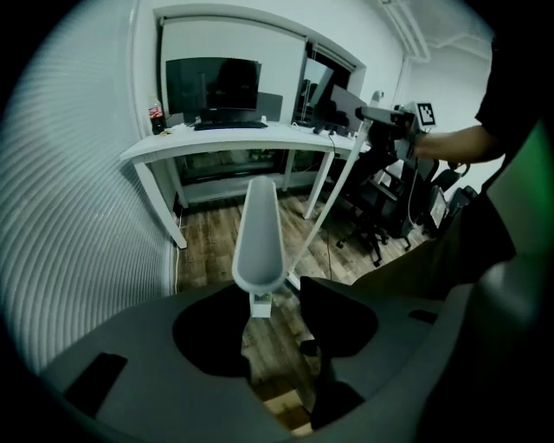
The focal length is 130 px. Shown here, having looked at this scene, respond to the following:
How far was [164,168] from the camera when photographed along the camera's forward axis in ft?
2.800

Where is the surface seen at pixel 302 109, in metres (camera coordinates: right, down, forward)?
(0.310, -1.247, 1.210)

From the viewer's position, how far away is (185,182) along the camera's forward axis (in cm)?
134.7

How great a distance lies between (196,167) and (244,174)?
2.433 ft

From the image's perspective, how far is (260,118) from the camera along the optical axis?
94.3cm

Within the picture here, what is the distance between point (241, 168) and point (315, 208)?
1.151 m

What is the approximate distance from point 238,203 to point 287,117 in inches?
42.35

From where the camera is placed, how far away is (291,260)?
3.133 ft

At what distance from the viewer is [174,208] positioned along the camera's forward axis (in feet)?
3.420

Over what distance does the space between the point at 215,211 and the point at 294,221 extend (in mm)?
775

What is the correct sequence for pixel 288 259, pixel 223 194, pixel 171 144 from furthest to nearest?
1. pixel 223 194
2. pixel 288 259
3. pixel 171 144

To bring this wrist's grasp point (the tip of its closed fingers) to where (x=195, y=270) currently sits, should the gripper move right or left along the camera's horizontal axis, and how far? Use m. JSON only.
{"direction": "left", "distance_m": 0.556}

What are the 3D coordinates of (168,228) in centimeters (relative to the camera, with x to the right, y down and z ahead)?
(-69.1, 6.5, 70.5)

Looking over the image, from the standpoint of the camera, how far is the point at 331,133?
0.777 metres

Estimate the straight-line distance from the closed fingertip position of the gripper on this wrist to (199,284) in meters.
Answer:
0.870

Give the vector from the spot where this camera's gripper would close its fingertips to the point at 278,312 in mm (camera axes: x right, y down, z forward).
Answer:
(11, 522, 586)

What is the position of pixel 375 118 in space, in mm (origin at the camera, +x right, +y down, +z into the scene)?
(210, -210, 192)

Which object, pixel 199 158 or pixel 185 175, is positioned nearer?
pixel 185 175

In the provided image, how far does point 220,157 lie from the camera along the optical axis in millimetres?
1940

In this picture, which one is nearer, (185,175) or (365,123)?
(365,123)

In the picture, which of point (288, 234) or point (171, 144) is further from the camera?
point (288, 234)

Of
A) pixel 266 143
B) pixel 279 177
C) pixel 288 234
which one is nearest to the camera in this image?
pixel 266 143

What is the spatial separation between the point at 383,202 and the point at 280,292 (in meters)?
0.932

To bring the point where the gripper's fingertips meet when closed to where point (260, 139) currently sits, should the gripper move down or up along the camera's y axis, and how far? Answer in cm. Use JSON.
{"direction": "up", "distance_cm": 44.0}

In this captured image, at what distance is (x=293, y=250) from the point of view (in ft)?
3.347

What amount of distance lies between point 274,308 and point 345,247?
80.9cm

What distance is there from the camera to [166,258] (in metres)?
0.741
